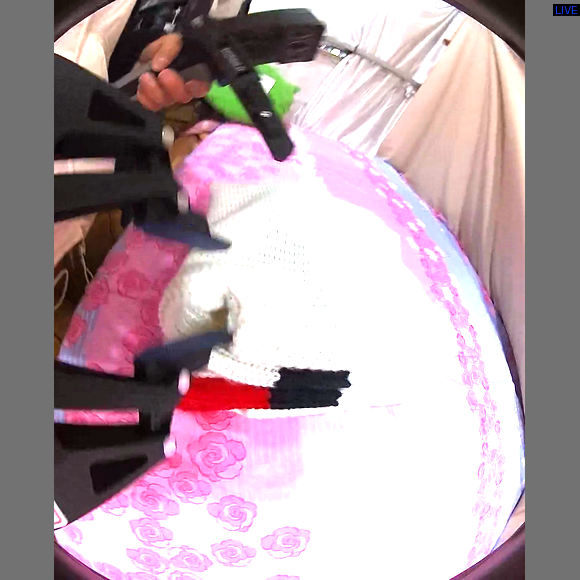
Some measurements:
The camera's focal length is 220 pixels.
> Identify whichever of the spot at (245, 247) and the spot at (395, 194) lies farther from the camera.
spot at (395, 194)
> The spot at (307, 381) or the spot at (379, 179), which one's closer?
spot at (307, 381)
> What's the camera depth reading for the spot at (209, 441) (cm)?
13.0
